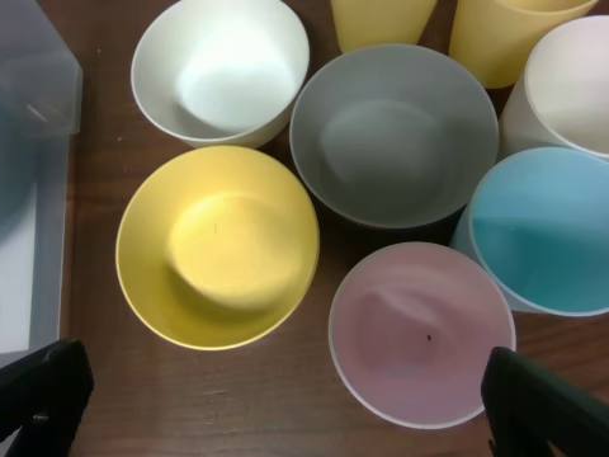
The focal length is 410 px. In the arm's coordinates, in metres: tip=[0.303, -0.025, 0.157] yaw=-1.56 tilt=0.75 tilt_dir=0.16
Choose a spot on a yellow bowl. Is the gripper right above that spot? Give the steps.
Yellow bowl: pixel (217, 246)
Going straight down, the gripper lands at: (317, 365)
Gap right in the image ≈ -0.065 m
Gap up in the image ≈ 0.075 m
Image right, in the arm's axes = (cos(yaw), sin(yaw)) = (cos(-1.56), sin(-1.56)) = (0.011, -1.000)
Image up, in the arm's axes = (-sin(yaw), cos(yaw)) = (1.000, 0.011)
Move = gap right × image right + gap up × image up = -0.065 × (0.011, -1.000) + 0.075 × (1.000, 0.011) = (0.074, 0.066) m
New position = tip + move = (0.303, -0.025) + (0.074, 0.066) = (0.377, 0.041) m
Length of the move = √(0.074² + 0.066²) = 0.099 m
Lined up (within 0.02 m)? 0.099 ≥ 0.02, so no
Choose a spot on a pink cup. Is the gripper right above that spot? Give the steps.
Pink cup: pixel (420, 317)
Going straight down, the gripper lands at: (317, 365)
Gap right in the image ≈ 0.063 m
Gap up in the image ≈ 0.027 m
Image right, in the arm's axes = (cos(yaw), sin(yaw)) = (cos(-1.56), sin(-1.56)) = (0.011, -1.000)
Image up, in the arm's axes = (-sin(yaw), cos(yaw)) = (1.000, 0.011)
Move = gap right × image right + gap up × image up = 0.063 × (0.011, -1.000) + 0.027 × (1.000, 0.011) = (0.028, -0.063) m
New position = tip + move = (0.303, -0.025) + (0.028, -0.063) = (0.331, -0.088) m
Length of the move = √(0.028² + (-0.063)²) = 0.069 m
Lined up (within 0.02 m)? 0.069 ≥ 0.02, so no
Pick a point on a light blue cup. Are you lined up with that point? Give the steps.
Light blue cup: pixel (558, 230)
Going straight down, the gripper lands at: (317, 365)
Gap right in the image ≈ 0.139 m
Gap up in the image ≈ 0.074 m
Image right, in the arm's axes = (cos(yaw), sin(yaw)) = (cos(-1.56), sin(-1.56)) = (0.011, -1.000)
Image up, in the arm's axes = (-sin(yaw), cos(yaw)) = (1.000, 0.011)
Move = gap right × image right + gap up × image up = 0.139 × (0.011, -1.000) + 0.074 × (1.000, 0.011) = (0.076, -0.138) m
New position = tip + move = (0.303, -0.025) + (0.076, -0.138) = (0.379, -0.163) m
Length of the move = √(0.076² + (-0.138)²) = 0.158 m
Lined up (within 0.02 m)? 0.158 ≥ 0.02, so no
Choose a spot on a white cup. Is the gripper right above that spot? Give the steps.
White cup: pixel (221, 61)
Going straight down, the gripper lands at: (317, 365)
Gap right in the image ≈ -0.069 m
Gap up in the image ≈ 0.221 m
Image right, in the arm's axes = (cos(yaw), sin(yaw)) = (cos(-1.56), sin(-1.56)) = (0.011, -1.000)
Image up, in the arm's axes = (-sin(yaw), cos(yaw)) = (1.000, 0.011)
Move = gap right × image right + gap up × image up = -0.069 × (0.011, -1.000) + 0.221 × (1.000, 0.011) = (0.220, 0.071) m
New position = tip + move = (0.303, -0.025) + (0.220, 0.071) = (0.523, 0.046) m
Length of the move = √(0.220² + 0.071²) = 0.231 m
Lined up (within 0.02 m)? 0.231 ≥ 0.02, so no
